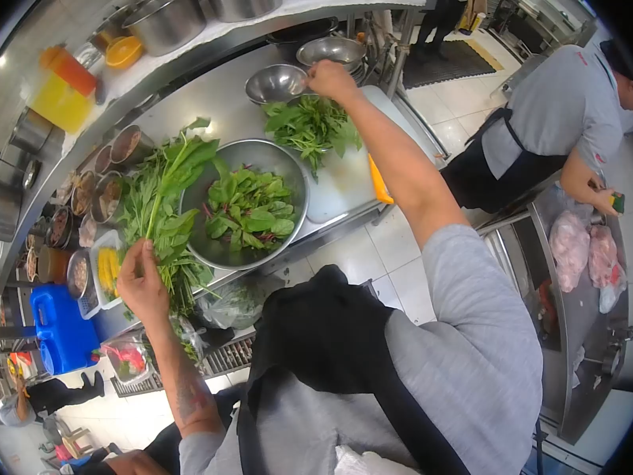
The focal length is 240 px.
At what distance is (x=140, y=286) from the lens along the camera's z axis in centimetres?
26.4

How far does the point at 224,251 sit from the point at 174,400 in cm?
40.7

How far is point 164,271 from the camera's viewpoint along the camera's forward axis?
21.15 inches

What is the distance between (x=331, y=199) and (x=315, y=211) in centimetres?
5.2

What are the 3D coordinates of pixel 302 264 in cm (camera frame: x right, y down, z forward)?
(-8.3, 16.4, 146.8)

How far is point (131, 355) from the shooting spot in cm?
92.3

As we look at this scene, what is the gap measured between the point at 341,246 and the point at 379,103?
3.146ft

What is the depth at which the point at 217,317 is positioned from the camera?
95.5 cm

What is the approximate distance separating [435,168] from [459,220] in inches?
3.16

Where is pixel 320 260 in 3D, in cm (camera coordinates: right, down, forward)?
(2.2, 14.5, 149.7)

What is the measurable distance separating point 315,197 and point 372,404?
49.6 centimetres

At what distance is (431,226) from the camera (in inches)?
11.17

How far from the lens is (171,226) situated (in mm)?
333

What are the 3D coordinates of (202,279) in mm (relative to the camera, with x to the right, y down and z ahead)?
(-301, 110, 588)

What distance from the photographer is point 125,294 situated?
25.6cm

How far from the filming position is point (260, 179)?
0.594m

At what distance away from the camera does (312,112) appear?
0.540 meters
